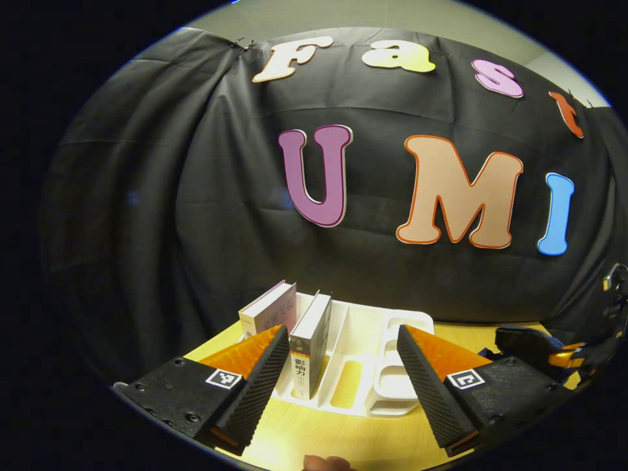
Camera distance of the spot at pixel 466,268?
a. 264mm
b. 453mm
b
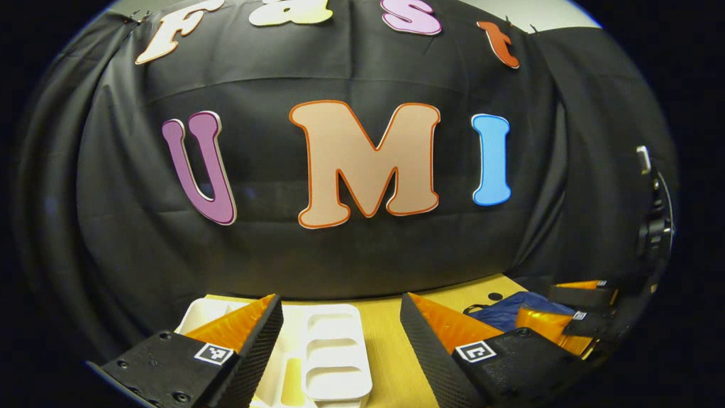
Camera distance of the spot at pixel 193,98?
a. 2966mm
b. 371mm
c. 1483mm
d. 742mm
b
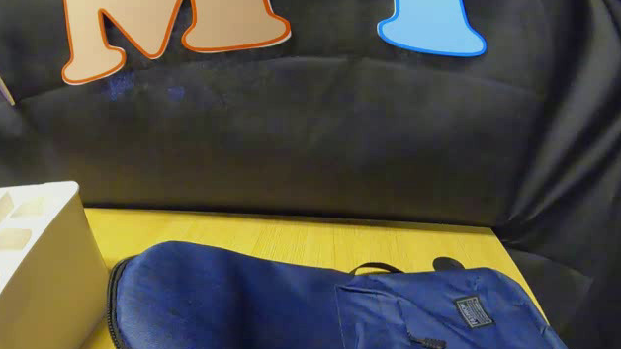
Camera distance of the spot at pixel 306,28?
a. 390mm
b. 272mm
a
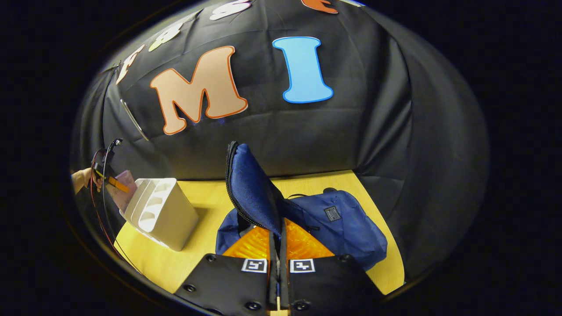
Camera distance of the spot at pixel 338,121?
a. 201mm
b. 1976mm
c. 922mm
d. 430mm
d
